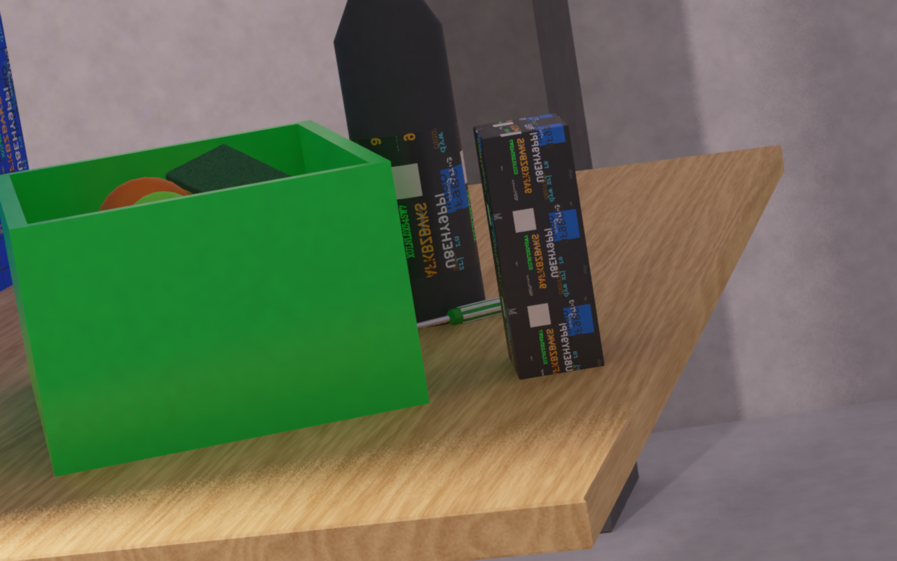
closer one (point x=472, y=289, the box at x=539, y=245)	The box at x=539, y=245
point x=727, y=204 depth	2.55 meters
viewer distance to point x=647, y=151	5.46 meters
point x=535, y=402 depth	1.83 meters
camera distance point x=825, y=507 minus point x=444, y=181	2.64 meters
point x=621, y=64 depth from viewpoint	5.43 meters
